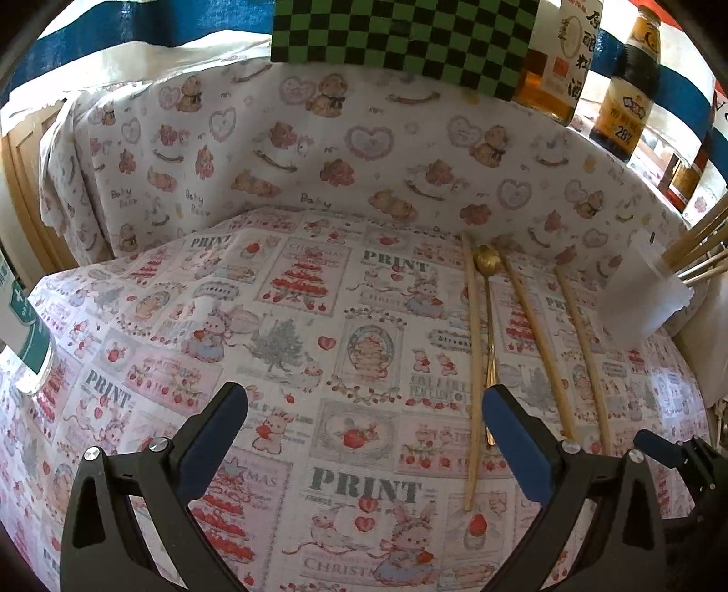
point (181, 195)/point (564, 182) farther from lens:
point (181, 195)
point (246, 211) behind point (445, 355) (depth) (meters):
0.080
depth reading for point (341, 80) (meters):
0.157
point (462, 421) z distance from camera (meters):
0.142
lens-to-point (201, 247) distance (meters):
0.229
point (462, 421) / point (445, 355) distance (meters):
0.044
